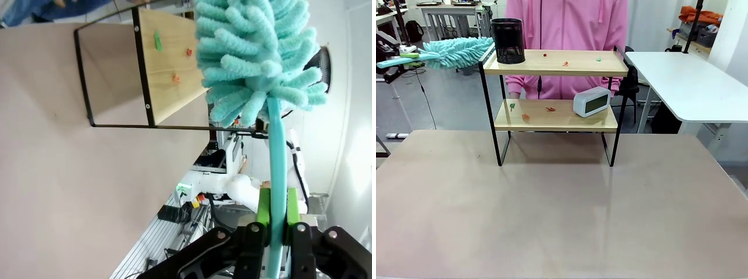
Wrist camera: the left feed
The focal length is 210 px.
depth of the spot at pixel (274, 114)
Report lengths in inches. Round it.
Its depth is about 5 inches.
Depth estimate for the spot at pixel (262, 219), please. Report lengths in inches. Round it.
Depth: 4 inches.
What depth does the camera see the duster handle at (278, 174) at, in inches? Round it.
Depth: 4 inches.
